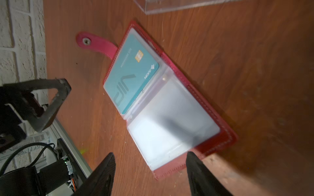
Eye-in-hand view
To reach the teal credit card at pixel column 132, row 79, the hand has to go left.
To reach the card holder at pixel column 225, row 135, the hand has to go right.
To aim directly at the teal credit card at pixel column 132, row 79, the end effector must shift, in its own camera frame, up.
